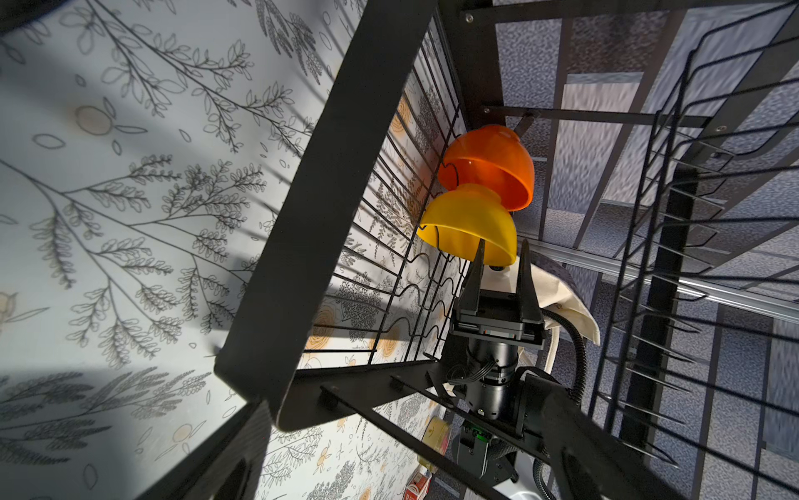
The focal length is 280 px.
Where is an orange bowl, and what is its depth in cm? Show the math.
Position in the image: (487, 158)
Opposite edges: (448, 149), (534, 177)
Span in pixels = sqrt((534 - 448)**2 + (177 - 149)**2) = 90 px
True span ~ 8.9 cm
Depth = focal length * true span / span in pixels = 280 * 8.9 / 90 = 27.7 cm
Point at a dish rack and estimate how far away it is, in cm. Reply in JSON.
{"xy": [342, 181], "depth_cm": 13.4}
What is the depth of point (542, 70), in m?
0.345
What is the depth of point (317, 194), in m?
0.140
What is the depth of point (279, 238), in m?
0.143
